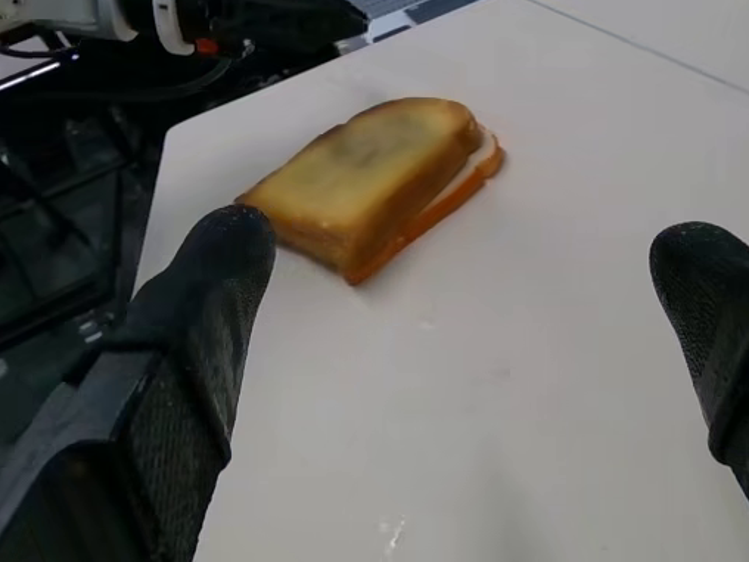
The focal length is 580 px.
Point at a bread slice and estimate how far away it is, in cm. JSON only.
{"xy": [382, 177], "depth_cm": 34.5}
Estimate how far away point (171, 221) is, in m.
0.427
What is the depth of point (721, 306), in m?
0.081
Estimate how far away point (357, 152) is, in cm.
38.2
